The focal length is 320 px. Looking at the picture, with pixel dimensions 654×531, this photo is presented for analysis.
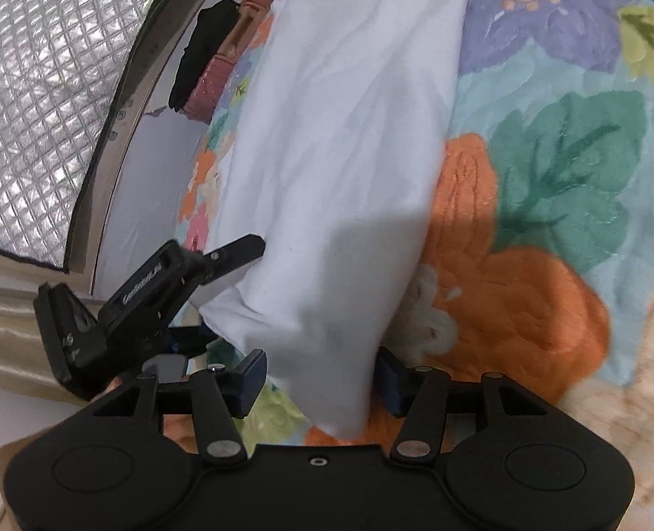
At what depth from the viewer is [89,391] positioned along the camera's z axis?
0.169m

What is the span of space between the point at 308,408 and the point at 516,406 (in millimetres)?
114

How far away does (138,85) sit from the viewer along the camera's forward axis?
757mm

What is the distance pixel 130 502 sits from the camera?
0.111 feet

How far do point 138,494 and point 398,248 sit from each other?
0.139 metres

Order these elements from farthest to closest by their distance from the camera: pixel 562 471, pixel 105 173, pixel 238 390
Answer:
pixel 105 173
pixel 238 390
pixel 562 471

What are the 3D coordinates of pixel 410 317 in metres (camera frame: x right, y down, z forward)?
(0.040, 0.024, 0.149)

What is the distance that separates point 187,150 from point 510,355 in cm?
106.4

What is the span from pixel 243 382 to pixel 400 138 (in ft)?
0.469

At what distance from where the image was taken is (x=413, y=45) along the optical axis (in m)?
0.163

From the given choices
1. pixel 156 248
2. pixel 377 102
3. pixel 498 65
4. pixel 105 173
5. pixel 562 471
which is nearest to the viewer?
pixel 562 471

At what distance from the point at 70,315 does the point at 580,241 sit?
29.3 cm

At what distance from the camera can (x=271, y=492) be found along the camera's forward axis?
0.044 m

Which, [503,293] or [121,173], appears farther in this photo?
[121,173]

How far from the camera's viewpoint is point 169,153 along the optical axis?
90.7 cm

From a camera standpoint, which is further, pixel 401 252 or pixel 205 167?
pixel 205 167

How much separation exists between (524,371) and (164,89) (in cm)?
109.9

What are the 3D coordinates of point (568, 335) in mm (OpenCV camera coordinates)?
(87, 23, 89)

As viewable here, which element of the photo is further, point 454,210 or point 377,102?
point 377,102

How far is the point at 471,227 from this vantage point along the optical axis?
12.9 centimetres

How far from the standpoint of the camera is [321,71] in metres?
0.232

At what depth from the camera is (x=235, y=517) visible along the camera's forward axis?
0.037 m

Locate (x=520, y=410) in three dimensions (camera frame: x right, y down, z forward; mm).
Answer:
(54, 39, 70)
